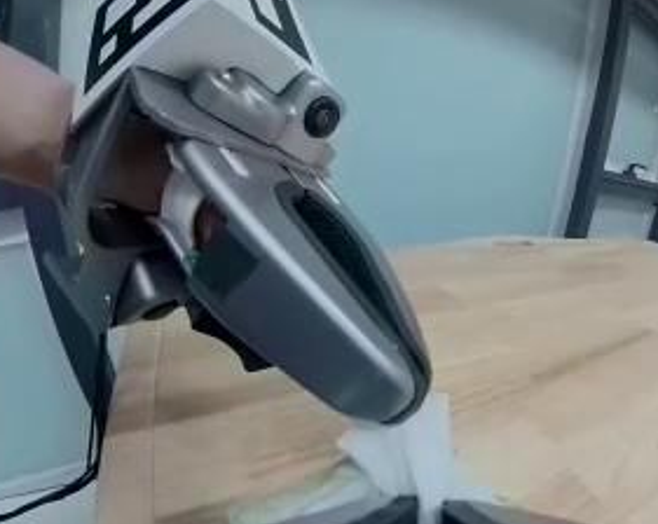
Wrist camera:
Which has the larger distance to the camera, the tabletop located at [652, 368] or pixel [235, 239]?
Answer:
The tabletop located at [652, 368] is further.
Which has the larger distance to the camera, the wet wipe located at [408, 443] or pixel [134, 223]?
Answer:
Pixel [134, 223] is further.
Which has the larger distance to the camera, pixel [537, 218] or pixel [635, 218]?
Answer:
Pixel [635, 218] is further.
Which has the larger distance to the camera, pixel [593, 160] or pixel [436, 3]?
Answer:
Pixel [593, 160] is further.
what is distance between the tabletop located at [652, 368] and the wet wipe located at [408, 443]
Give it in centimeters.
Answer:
It's about 35.6 centimetres.
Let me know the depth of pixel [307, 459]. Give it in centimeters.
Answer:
The depth is 20.8 centimetres.
